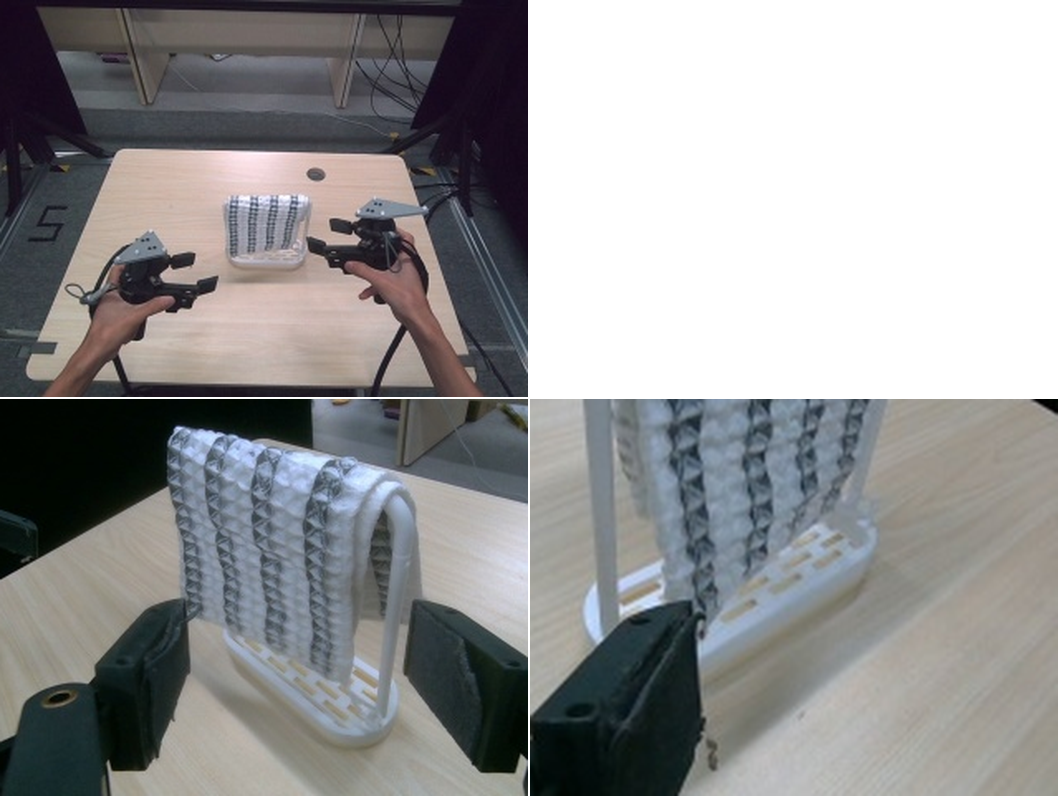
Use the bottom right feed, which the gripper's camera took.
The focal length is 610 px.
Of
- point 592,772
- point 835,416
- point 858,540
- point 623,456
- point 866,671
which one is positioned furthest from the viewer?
point 858,540

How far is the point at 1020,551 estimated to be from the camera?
393mm

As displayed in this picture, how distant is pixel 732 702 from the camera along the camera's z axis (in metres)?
0.28

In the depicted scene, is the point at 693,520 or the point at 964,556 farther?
the point at 964,556

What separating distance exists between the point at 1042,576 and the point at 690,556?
0.27m

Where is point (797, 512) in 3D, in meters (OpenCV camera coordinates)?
(0.002, -0.036, 0.259)

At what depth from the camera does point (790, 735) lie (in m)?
0.27

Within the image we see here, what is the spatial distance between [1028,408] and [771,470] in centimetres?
40.3

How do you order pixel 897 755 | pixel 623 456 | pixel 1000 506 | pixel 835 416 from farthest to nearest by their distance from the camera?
pixel 1000 506
pixel 897 755
pixel 835 416
pixel 623 456

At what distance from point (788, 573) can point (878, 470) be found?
0.468ft

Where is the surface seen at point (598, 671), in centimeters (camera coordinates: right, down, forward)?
(-2.4, 0.9, 7.9)

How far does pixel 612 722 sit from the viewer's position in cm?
7.0

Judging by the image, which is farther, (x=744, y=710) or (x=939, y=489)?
(x=939, y=489)

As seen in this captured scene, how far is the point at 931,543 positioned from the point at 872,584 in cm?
6.3

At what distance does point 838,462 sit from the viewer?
10.84 inches

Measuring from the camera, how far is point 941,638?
1.073 ft

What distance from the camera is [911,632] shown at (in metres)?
0.33

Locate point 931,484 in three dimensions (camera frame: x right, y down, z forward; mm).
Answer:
(99, -81, 429)

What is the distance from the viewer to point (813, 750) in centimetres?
26.9

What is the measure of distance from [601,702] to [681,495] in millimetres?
124

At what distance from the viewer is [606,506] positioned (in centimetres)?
20.2

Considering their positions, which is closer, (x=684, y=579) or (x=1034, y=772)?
(x=684, y=579)

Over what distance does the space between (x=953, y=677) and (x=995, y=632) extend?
1.88 inches
